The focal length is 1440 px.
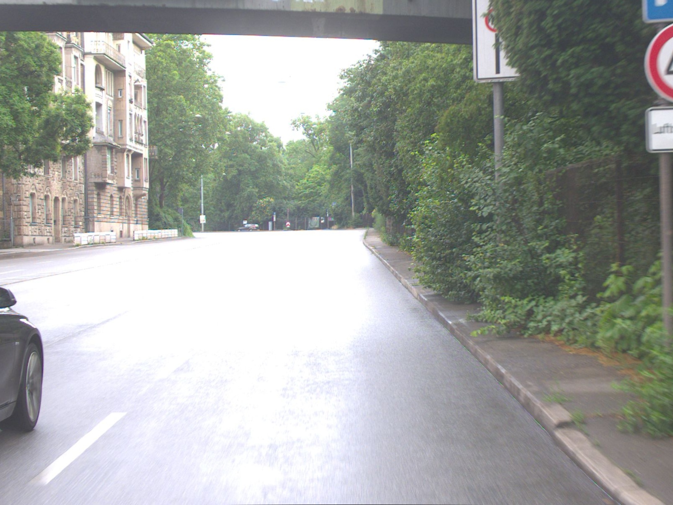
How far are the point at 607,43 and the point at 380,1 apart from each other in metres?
10.3

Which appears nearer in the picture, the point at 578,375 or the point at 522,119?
the point at 578,375

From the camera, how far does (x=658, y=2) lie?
34.2ft

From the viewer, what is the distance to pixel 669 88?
12.5 metres

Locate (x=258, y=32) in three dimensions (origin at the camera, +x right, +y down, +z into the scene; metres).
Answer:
(-1.27, -3.57, 23.54)

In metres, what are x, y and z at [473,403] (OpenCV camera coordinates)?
(1.18, 1.29, 12.40)

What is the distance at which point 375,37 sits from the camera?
77.8 feet

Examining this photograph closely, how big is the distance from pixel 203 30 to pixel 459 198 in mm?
4949

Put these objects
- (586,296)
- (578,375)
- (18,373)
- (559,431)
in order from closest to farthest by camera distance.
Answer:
1. (18,373)
2. (559,431)
3. (578,375)
4. (586,296)

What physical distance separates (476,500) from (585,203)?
863cm

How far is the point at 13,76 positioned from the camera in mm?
79575

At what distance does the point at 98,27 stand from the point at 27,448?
14.3 m

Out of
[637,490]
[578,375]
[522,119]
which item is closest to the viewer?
[637,490]

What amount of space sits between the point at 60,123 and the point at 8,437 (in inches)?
2768

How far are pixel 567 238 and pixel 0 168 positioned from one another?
6223cm

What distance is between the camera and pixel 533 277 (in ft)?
56.2

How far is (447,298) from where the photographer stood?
25.3m

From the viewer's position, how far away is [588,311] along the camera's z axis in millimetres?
15219

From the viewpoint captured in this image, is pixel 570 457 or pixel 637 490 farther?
pixel 570 457

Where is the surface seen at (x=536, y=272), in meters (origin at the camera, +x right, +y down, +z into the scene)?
(2.39, 0.23, 17.23)

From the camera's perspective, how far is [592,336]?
14747 mm

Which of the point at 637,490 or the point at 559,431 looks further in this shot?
the point at 559,431

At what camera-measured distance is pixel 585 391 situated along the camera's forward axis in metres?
11.9
